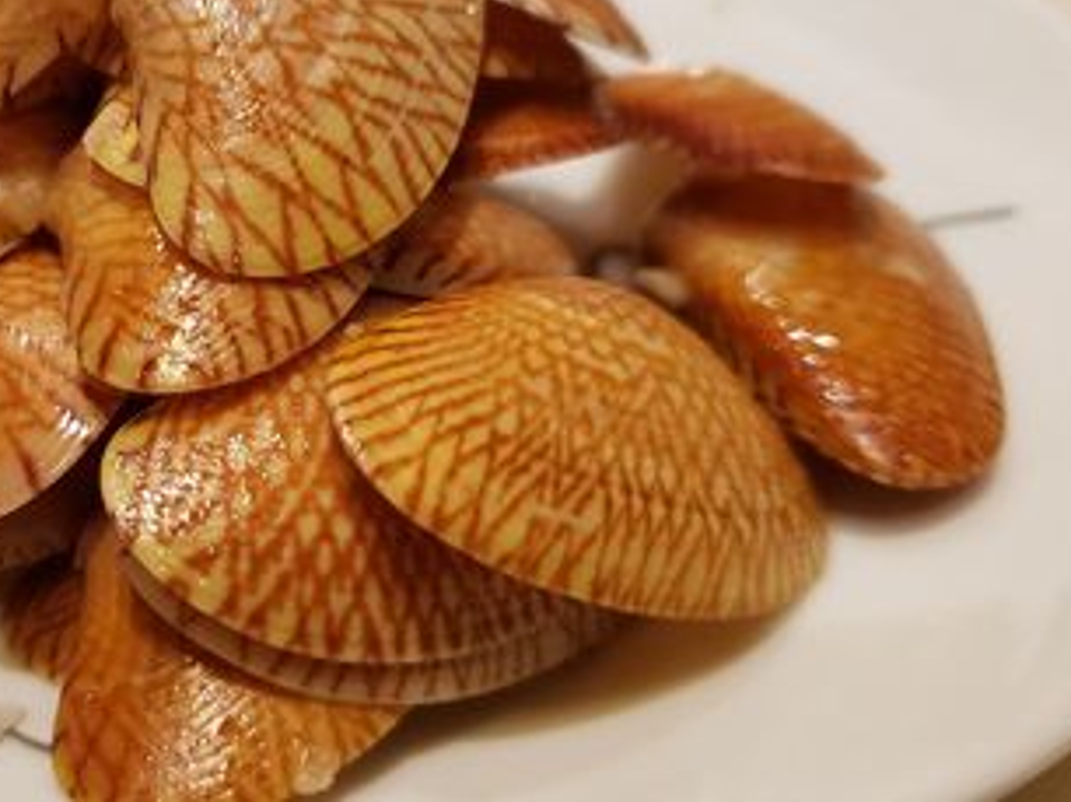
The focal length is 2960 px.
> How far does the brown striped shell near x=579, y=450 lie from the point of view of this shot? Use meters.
0.263 m
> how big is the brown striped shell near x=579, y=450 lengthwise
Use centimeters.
4.7 cm
